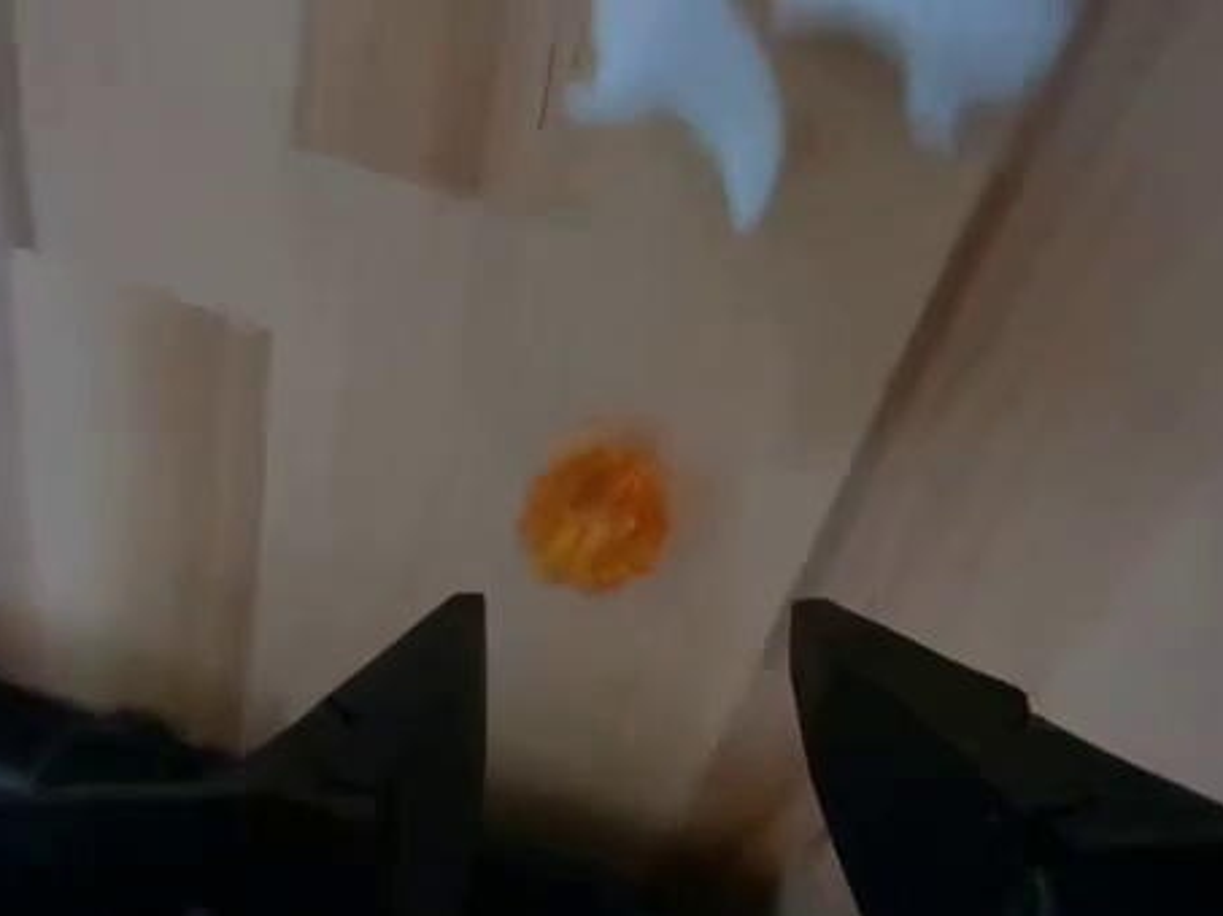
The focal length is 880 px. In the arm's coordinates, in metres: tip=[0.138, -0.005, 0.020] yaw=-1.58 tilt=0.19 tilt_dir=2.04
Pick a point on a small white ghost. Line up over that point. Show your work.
Small white ghost: pixel (684, 68)
Where the gripper would land: (697, 524)
Error right in the picture ≈ -0.004 m
Error up in the picture ≈ 0.066 m
Picture right, in the arm's axes = (cos(yaw), sin(yaw)) = (cos(-1.58), sin(-1.58)) = (-0.009, -1.000)
Picture up, in the arm's axes = (-sin(yaw), cos(yaw)) = (1.000, -0.009)
Move = error right · picture right + error up · picture up = -0.004 · (-0.009, -1.000) + 0.066 · (1.000, -0.009) = (0.066, 0.003) m
New position = tip + move = (0.138, -0.005) + (0.066, 0.003) = (0.204, -0.002) m
Length of the move = √(0.066² + 0.003²) = 0.066 m
Lined up to begin with (within 0.02 m)? 0.066 ≥ 0.02, so no
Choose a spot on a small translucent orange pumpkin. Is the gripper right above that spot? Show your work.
Small translucent orange pumpkin: pixel (595, 522)
Where the gripper would land: (697, 524)
Error right in the picture ≈ -0.015 m
Error up in the picture ≈ 0.002 m
Picture right, in the arm's axes = (cos(yaw), sin(yaw)) = (cos(-1.58), sin(-1.58)) = (-0.009, -1.000)
Picture up, in the arm's axes = (-sin(yaw), cos(yaw)) = (1.000, -0.009)
Move = error right · picture right + error up · picture up = -0.015 · (-0.009, -1.000) + 0.002 · (1.000, -0.009) = (0.002, 0.015) m
New position = tip + move = (0.138, -0.005) + (0.002, 0.015) = (0.140, 0.010) m
Length of the move = √(0.002² + 0.015²) = 0.015 m
Lined up (within 0.02 m)? 0.015 < 0.02, so yes
